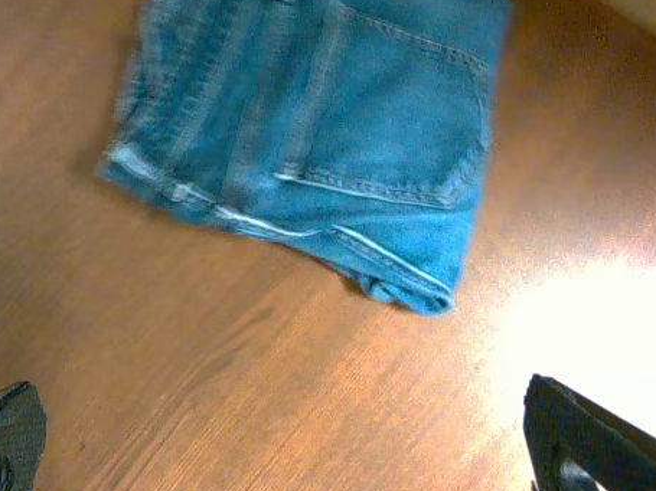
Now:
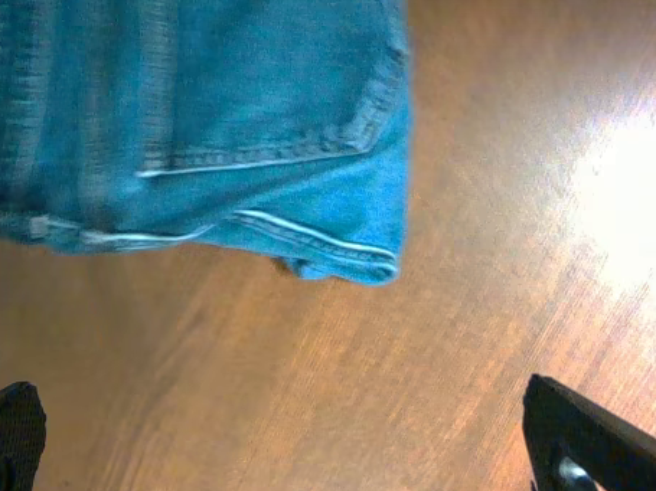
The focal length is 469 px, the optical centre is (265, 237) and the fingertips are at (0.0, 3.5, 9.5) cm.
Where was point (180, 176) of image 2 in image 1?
[306, 186]
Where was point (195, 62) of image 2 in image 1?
[337, 110]
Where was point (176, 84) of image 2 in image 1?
[319, 121]
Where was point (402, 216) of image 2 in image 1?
[462, 264]
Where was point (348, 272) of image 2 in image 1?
[410, 297]
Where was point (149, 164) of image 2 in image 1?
[285, 170]
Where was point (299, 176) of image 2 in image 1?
[394, 212]
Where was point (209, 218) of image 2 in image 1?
[318, 224]
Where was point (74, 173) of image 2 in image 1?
[223, 160]
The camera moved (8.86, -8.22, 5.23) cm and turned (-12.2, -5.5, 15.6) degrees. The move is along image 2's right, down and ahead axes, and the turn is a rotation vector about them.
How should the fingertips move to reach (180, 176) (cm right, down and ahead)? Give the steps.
Match in image 1: (306, 186)
Lens distortion: small
Corrected for the turn = (306, 186) rotated by (12.2, 5.5, -15.6) degrees = (324, 65)
Shift in x = 324 − 180 = 144 px
Pixels from centre = 324 − 265 = 59 px
Depth = (focal length × move right − pixels from centre × move ahead) ÷ shift = (469 × 8.86 − 59 × 5.23) ÷ 144 = (4155.34 − 308.57) ÷ 144 = 3846.77 ÷ 144 = 26.7 cm
Right of the camera = (x − centre x) × depth ÷ focal length = (180 − 265) × 26.7 ÷ 469 = -4.8 cm
Down from the camera = (y − centre y) × depth ÷ focal length = (176 − 237) × 26.7 ÷ 469 = -3.5 cm
Offset = (right, down, depth) − fingertips = (-4.8, -3.5, 26.7) − (0.0, 3.5, 9.5) = (-4.8, -7.0, 17.2) cm
Would closing now pinch that exact spot? no
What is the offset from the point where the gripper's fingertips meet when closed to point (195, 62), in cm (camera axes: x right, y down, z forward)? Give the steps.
Match in image 1: (337, 110)
Lens distortion: small
Corrected for the turn = (337, 110) rotated by (12.2, 5.5, -15.6) degrees = (337, -31)
Shift in x = 337 − 195 = 142 px
Pixels from centre = 337 − 265 = 72 px
Depth = (focal length × move right − pixels from centre × move ahead) ÷ shift = (469 × 8.86 − 72 × 5.23) ÷ 142 = (4155.34 − 376.56) ÷ 142 = 3778.78 ÷ 142 = 26.6 cm
Right of the camera = (x − centre x) × depth ÷ focal length = (195 − 265) × 26.6 ÷ 469 = -4.0 cm
Down from the camera = (y − centre y) × depth ÷ focal length = (62 − 237) × 26.6 ÷ 469 = -9.9 cm
Offset = (right, down, depth) − fingertips = (-4.0, -9.9, 26.6) − (0.0, 3.5, 9.5) = (-4.0, -13.4, 17.1) cm
Would closing now pinch that exact spot? no
